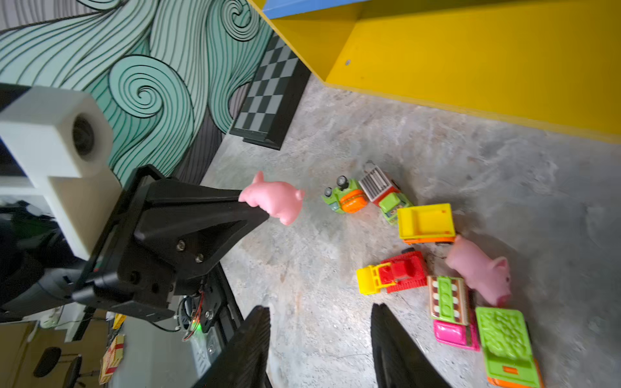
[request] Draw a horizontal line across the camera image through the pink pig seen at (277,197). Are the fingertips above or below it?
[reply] below
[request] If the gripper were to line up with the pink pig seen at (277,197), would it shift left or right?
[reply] left
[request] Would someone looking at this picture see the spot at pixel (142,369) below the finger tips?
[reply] yes
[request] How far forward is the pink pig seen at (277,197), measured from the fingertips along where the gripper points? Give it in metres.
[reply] ~0.073 m
